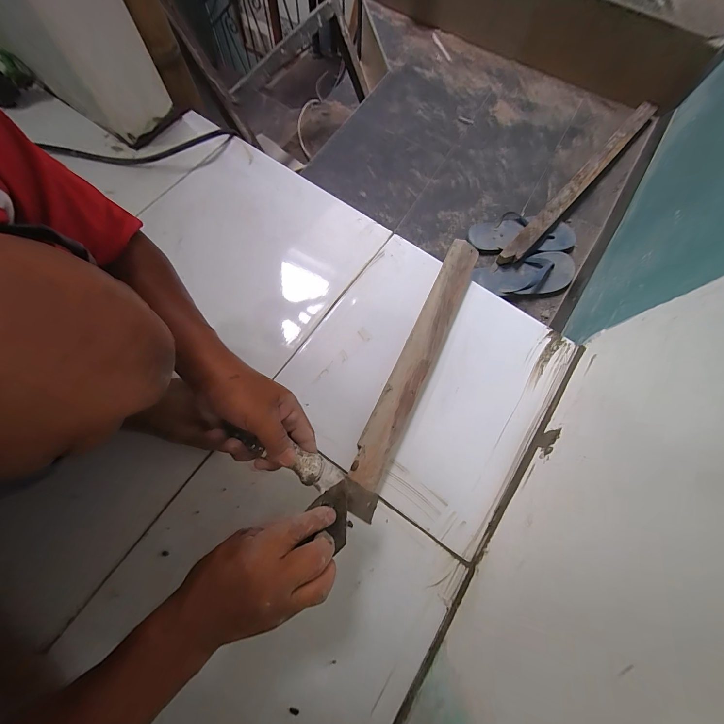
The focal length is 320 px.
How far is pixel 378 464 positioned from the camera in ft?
1.47

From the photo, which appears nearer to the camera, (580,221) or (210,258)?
(210,258)

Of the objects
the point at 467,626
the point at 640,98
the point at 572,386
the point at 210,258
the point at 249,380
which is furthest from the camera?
the point at 640,98

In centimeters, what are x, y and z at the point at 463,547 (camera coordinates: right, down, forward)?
(14.3, 26.2, 44.7)

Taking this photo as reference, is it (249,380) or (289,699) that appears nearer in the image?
(249,380)

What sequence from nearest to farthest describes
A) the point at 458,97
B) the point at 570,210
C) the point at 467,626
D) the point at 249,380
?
the point at 249,380, the point at 467,626, the point at 570,210, the point at 458,97

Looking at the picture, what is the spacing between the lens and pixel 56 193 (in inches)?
9.38

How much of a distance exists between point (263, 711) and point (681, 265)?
80.1cm

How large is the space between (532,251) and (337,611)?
87.6 cm

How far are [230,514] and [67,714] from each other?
0.23 meters

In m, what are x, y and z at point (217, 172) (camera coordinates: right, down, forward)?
(-0.286, -0.375, 0.628)

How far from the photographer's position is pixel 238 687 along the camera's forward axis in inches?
15.46

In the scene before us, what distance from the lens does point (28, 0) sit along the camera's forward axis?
0.46m

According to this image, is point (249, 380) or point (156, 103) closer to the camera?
point (249, 380)

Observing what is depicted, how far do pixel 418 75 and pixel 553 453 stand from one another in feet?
4.18

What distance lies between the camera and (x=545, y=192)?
921mm

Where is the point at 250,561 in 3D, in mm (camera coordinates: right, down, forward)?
(-91, 163, 259)

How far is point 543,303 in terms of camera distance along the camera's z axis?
79.5cm

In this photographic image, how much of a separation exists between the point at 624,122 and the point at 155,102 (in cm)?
133.7

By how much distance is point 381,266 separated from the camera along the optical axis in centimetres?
57.2

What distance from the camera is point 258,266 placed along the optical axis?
593 millimetres

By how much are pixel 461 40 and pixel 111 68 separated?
118.8 centimetres

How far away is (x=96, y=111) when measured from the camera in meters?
0.61
